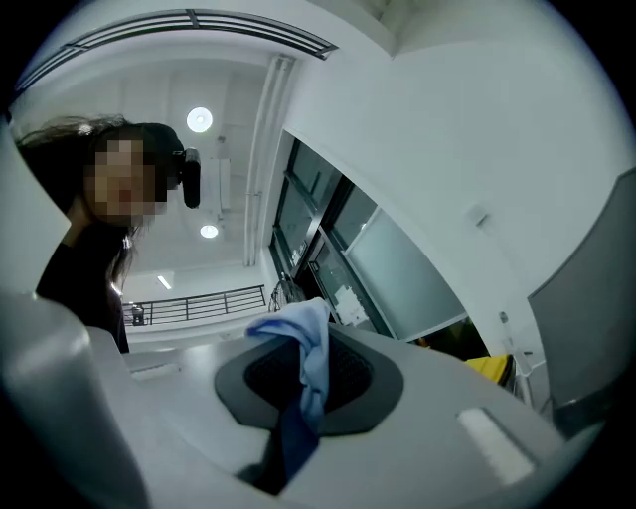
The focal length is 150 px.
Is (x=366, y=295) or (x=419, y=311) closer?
(x=419, y=311)

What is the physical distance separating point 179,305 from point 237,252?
2.608m

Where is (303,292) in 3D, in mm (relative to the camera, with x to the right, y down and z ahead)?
(-232, 879, 2935)

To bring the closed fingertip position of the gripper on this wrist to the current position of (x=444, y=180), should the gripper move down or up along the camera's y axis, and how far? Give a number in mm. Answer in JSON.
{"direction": "up", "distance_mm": 434}

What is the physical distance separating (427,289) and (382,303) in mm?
531

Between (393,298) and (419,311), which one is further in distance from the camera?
(393,298)

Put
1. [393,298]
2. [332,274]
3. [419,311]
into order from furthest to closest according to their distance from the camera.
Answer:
[332,274] > [393,298] > [419,311]

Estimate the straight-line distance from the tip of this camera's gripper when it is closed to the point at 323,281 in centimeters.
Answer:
233.4

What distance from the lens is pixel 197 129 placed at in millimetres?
2058

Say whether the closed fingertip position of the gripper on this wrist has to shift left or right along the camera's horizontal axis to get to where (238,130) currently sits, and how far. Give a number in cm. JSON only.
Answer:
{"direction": "left", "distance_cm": 178.3}

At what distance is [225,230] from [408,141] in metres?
5.004

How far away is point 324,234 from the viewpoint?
210.5cm

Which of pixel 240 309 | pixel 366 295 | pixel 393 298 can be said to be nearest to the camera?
pixel 393 298

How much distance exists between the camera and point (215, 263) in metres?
4.825

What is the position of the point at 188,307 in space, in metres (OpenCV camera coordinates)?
(-3.784, 1.752, 3.514)

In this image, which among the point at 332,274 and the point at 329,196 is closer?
the point at 329,196

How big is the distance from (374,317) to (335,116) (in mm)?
2191

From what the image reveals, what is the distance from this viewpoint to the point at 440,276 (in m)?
0.963

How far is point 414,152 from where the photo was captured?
74.0cm

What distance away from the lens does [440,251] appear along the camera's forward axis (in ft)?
2.327

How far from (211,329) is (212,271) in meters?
1.966

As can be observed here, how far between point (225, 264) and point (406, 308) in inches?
216.83

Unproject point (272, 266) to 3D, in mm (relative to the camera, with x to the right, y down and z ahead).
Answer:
(-1256, 529, 4328)

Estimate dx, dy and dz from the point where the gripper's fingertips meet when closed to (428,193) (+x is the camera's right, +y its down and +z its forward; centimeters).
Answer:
(67.7, -38.2, 62.3)

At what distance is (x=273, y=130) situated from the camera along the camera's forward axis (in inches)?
101.44

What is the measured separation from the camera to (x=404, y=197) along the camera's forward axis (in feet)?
2.835

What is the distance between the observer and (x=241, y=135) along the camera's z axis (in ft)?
9.391
